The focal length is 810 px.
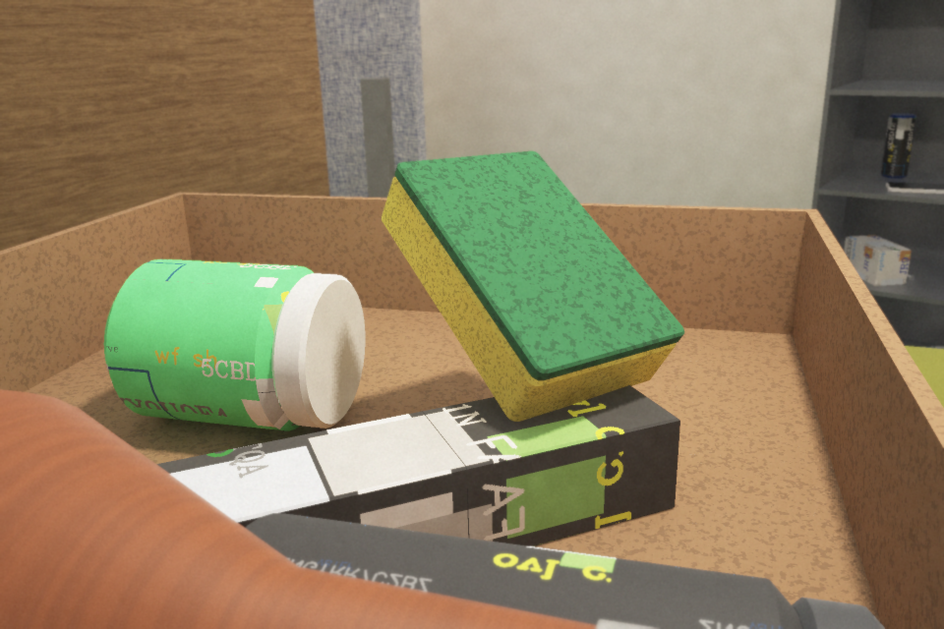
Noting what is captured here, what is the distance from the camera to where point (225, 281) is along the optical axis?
346 millimetres

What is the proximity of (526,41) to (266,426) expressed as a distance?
3.92 meters

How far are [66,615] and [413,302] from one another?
0.42m

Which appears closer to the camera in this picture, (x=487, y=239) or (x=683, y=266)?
(x=487, y=239)

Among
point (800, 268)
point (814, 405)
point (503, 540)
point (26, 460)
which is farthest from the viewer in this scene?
point (800, 268)

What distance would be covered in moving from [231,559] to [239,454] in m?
0.16

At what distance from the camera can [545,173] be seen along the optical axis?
0.35 metres

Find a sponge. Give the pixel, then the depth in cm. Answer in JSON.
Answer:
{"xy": [527, 280], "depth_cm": 29.7}

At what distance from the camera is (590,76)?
385.7cm

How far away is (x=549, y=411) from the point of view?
0.968 feet

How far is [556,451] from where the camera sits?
272mm

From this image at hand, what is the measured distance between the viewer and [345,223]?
1.687 feet

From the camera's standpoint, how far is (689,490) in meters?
0.31

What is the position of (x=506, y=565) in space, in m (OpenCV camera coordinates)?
(0.007, 0.051, 0.163)

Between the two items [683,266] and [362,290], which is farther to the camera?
[362,290]

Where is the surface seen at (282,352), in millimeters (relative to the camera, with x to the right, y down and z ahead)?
(-77, 15, 329)

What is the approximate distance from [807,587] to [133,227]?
0.41 metres

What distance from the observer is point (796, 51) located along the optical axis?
3.31 meters
